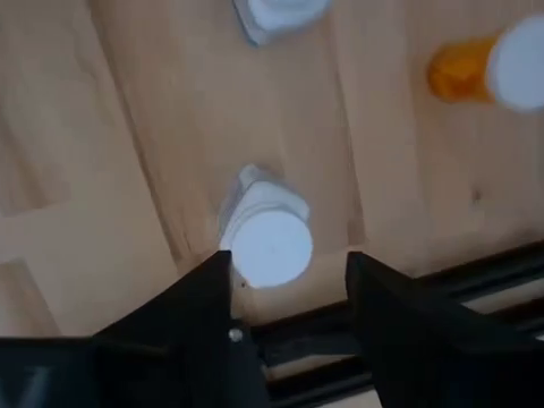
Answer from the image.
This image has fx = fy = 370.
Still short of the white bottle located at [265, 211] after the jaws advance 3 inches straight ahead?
no

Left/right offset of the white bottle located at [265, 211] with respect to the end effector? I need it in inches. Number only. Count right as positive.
-0.3

